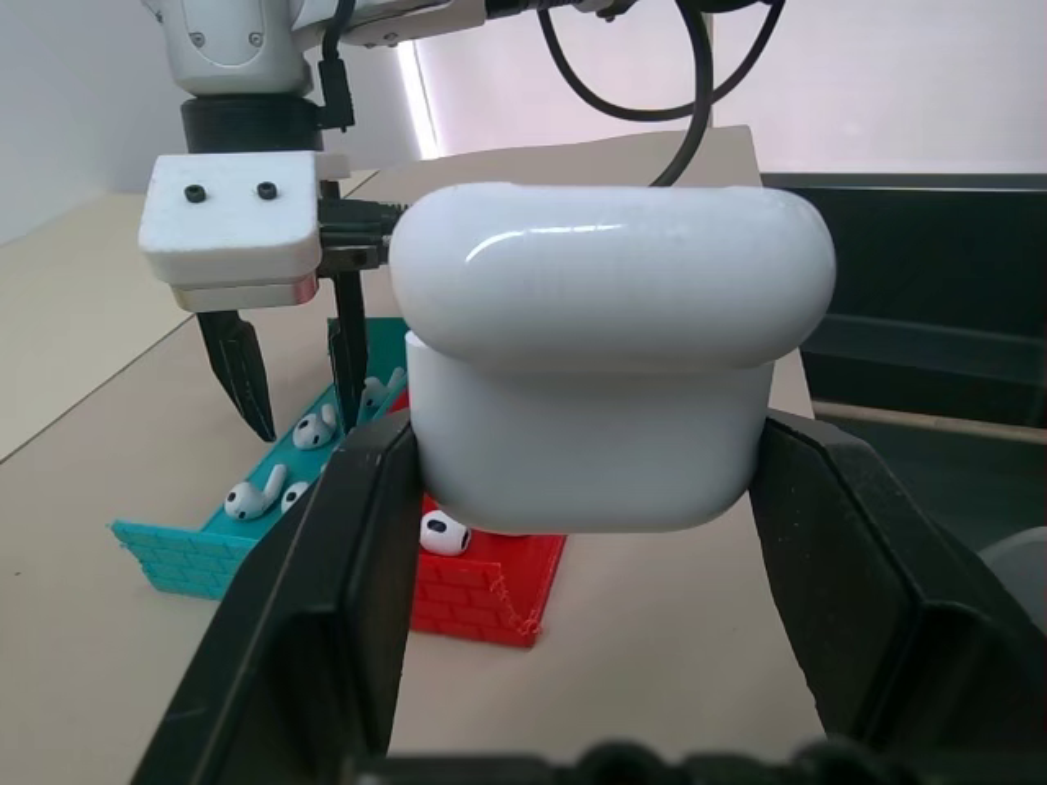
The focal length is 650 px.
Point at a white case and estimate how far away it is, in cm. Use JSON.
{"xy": [609, 367], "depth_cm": 7.4}
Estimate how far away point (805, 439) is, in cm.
8.1
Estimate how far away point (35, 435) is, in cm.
33.3
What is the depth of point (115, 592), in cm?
22.6
